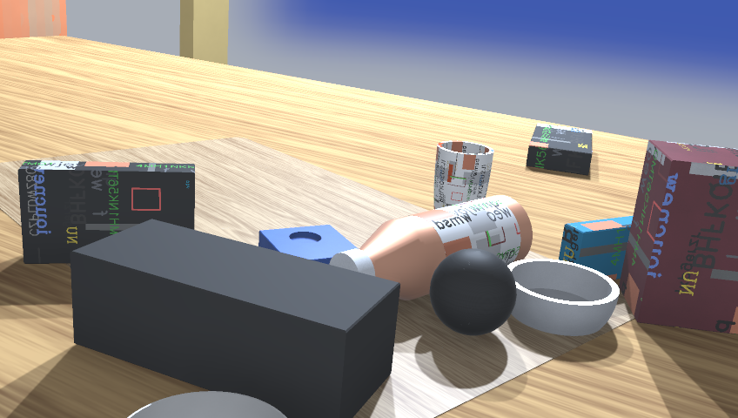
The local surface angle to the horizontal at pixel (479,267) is 34°.
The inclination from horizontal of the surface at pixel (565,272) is 85°.
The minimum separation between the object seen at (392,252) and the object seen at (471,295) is 0.006 m.
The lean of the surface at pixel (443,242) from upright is 37°.
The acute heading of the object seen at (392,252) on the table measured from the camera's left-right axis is 43°.
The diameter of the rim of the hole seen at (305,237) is 0.024 m.
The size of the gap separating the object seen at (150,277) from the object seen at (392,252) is 0.044 m.
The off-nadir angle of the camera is 72°.
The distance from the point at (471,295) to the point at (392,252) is 0.063 m.
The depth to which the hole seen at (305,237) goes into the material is 0.004 m.
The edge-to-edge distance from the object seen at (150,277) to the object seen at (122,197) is 0.062 m.
